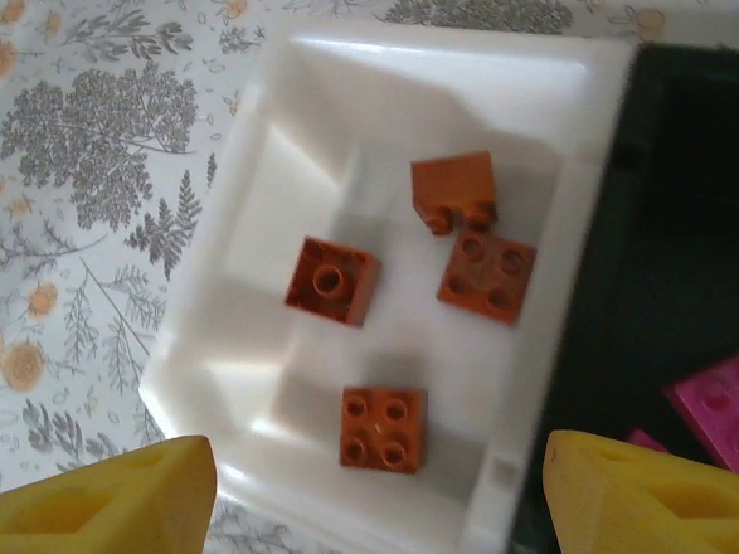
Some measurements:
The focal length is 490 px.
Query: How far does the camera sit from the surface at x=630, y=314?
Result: ~18.9 centimeters
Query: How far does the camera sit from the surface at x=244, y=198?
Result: ~17.3 centimeters
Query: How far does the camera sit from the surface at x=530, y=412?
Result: ~12.6 centimeters
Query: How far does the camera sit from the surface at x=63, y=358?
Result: ~27.5 centimeters
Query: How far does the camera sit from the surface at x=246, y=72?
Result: ~27.4 centimeters
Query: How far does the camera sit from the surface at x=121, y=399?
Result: ~25.9 centimeters
